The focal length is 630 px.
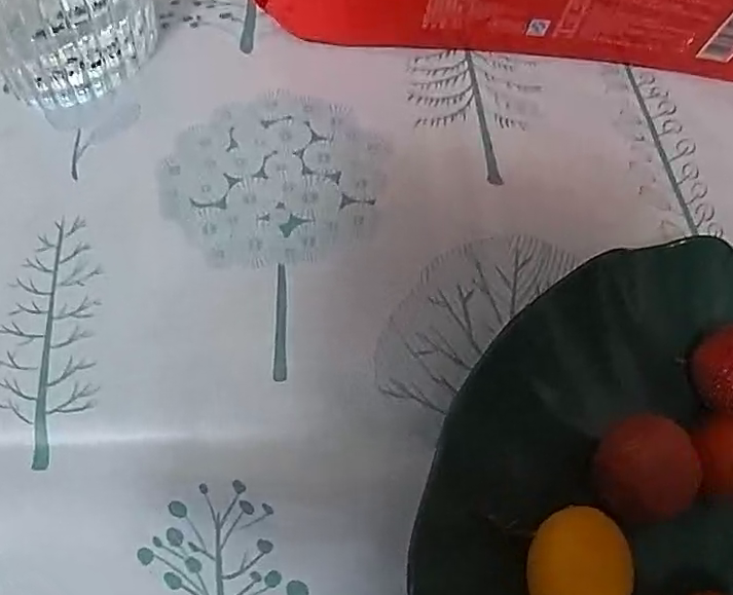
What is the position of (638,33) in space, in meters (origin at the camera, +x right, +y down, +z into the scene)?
(0.124, -0.130, 0.261)

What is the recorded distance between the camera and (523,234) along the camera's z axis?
0.232m

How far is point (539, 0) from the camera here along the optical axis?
0.800ft

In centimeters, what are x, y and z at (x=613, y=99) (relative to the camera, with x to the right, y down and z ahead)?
(11.4, -9.8, 27.5)

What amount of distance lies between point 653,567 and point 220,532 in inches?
5.40

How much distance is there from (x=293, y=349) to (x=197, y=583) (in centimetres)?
8.0

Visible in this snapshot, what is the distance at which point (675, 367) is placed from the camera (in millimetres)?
201

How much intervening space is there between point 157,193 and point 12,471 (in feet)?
0.372

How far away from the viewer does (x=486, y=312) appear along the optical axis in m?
0.216

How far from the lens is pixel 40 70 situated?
24.5 centimetres

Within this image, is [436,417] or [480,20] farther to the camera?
[480,20]

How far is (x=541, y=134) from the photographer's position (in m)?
0.258

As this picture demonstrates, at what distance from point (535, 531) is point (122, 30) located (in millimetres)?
262

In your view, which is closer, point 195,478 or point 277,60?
point 195,478

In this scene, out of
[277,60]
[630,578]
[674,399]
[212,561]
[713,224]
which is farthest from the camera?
[277,60]

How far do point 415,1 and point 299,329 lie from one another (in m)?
0.146

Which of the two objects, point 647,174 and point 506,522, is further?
point 647,174

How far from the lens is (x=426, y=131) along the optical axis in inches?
9.93

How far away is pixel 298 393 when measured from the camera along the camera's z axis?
19.8 cm

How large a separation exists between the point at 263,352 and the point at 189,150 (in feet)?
0.306

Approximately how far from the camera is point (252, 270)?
0.712 feet

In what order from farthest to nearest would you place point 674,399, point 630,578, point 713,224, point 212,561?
point 713,224 → point 674,399 → point 212,561 → point 630,578

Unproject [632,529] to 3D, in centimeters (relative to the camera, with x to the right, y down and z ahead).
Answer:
(8.5, 7.0, 17.7)
